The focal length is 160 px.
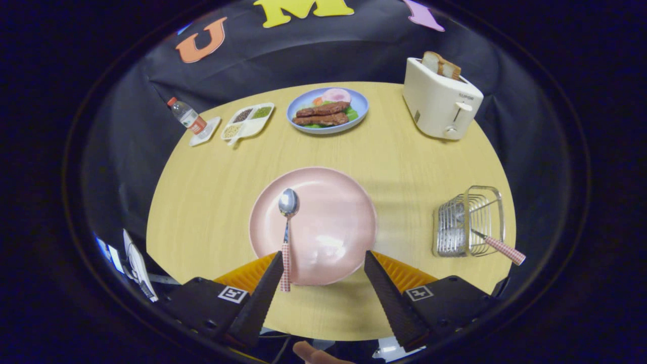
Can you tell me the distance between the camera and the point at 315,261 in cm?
22.4

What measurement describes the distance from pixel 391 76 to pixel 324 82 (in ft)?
0.918

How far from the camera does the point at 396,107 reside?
0.363m

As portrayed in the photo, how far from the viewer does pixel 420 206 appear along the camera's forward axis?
24.7cm

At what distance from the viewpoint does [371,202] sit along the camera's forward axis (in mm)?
233

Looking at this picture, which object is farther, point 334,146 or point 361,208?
point 334,146

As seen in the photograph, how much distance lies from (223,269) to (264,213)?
0.175 metres

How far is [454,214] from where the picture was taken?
0.167 m

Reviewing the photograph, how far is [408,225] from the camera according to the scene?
236mm

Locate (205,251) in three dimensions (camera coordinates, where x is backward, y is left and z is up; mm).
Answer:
(-251, 268, -165)

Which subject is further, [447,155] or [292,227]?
[447,155]

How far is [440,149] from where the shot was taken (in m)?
0.291

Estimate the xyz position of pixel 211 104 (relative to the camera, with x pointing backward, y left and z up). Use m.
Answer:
(-0.574, 0.611, 0.490)

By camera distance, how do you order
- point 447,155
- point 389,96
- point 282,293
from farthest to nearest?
point 389,96, point 447,155, point 282,293

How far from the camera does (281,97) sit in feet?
1.481

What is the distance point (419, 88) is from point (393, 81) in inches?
14.38

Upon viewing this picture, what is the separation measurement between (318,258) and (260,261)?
129 mm
